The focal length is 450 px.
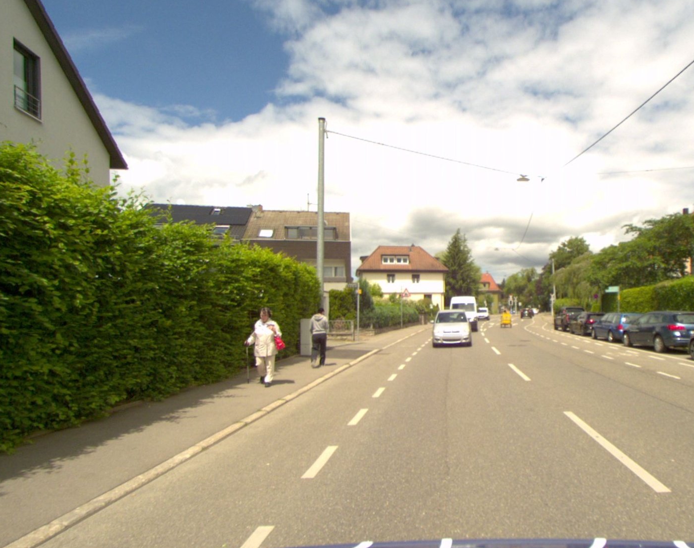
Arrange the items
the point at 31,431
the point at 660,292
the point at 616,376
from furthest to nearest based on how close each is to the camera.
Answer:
the point at 660,292 → the point at 616,376 → the point at 31,431

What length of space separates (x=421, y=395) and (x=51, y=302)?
5.80 metres

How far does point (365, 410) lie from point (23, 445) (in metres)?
4.29

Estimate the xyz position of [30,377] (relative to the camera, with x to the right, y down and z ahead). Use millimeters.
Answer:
(-3303, 1171, 5766)

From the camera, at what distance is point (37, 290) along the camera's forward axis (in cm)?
587

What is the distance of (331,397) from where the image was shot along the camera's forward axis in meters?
9.19

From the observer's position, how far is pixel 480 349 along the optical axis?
56.9 ft

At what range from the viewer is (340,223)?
40164 mm

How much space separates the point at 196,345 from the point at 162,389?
41.1 inches

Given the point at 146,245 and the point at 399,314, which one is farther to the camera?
the point at 399,314

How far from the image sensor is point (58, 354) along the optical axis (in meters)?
6.02

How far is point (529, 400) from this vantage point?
7402 mm

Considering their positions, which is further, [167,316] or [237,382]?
[237,382]

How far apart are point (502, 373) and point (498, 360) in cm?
301

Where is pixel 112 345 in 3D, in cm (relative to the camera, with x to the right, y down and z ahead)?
(-309, 103, 711)

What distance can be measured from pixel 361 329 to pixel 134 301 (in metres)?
21.1

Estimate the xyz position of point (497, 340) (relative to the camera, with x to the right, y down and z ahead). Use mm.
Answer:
(7698, 3330, 21675)

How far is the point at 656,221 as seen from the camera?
2830 centimetres

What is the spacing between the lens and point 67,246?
603 centimetres

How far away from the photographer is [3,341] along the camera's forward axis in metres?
5.53

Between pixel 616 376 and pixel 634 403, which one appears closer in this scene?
pixel 634 403

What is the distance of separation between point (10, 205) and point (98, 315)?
1.65 m

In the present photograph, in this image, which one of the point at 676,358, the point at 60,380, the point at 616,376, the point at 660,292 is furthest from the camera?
the point at 660,292
